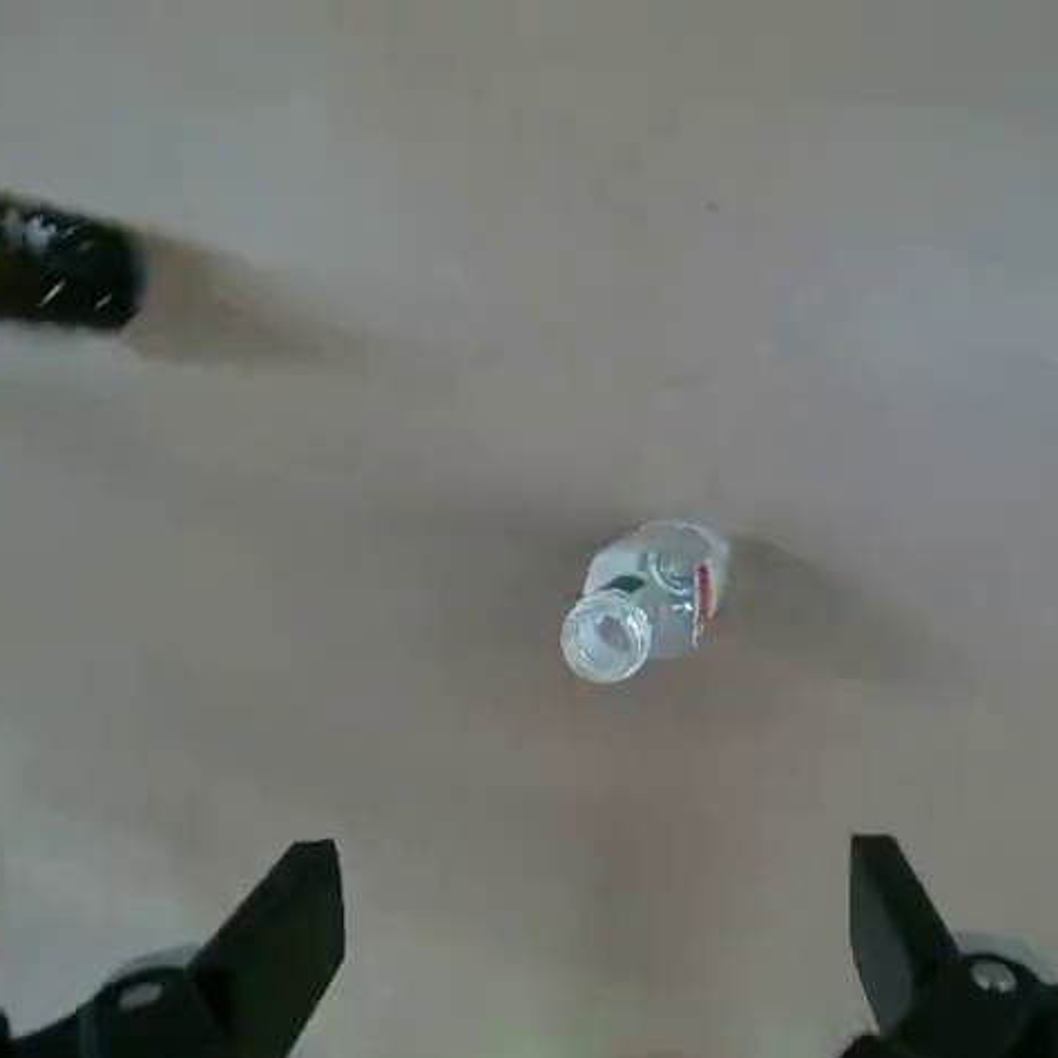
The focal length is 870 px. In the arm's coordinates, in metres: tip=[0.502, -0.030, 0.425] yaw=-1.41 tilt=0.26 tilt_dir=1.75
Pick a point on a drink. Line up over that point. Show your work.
Drink: pixel (641, 601)
Going straight down, the gripper lands at: (809, 545)
Error right in the picture ≈ -0.064 m
Error up in the picture ≈ -0.006 m
Picture right, in the arm's axes = (cos(yaw), sin(yaw)) = (cos(-1.41), sin(-1.41)) = (0.160, -0.987)
Picture up, in the arm's axes = (-sin(yaw), cos(yaw)) = (0.987, 0.160)
Move = error right · picture right + error up · picture up = -0.064 · (0.160, -0.987) + (-0.006) · (0.987, 0.160) = (-0.016, 0.062) m
Goal = tip + move = (0.502, -0.030) + (-0.016, 0.062) = (0.486, 0.032) m
Distance to move = √((-0.016)² + 0.062²) = 0.064 m
Lined up before the move (within 0.02 m)? 0.064 ≥ 0.02, so no
